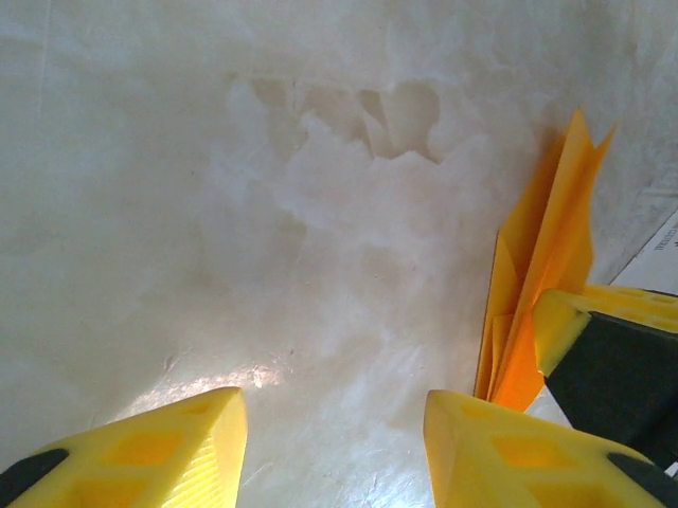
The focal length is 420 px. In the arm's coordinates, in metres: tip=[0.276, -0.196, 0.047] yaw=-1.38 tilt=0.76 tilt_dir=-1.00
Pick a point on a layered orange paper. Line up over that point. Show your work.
Layered orange paper: pixel (545, 251)
Spot straight below the gripper: (255, 359)
Error right in the picture ≈ 0.159 m
Error up in the picture ≈ 0.015 m
Picture right, in the arm's axes = (cos(yaw), sin(yaw)) = (cos(-1.38), sin(-1.38)) = (0.190, -0.982)
Picture up, in the arm's axes = (-sin(yaw), cos(yaw)) = (0.982, 0.190)
Move = error right · picture right + error up · picture up = 0.159 · (0.190, -0.982) + 0.015 · (0.982, 0.190) = (0.045, -0.153) m
New position = tip + move = (0.276, -0.196) + (0.045, -0.153) = (0.321, -0.349) m
Distance to move = √(0.045² + (-0.153)²) = 0.159 m
Lined up before the move (within 0.02 m)? 0.159 ≥ 0.02, so no
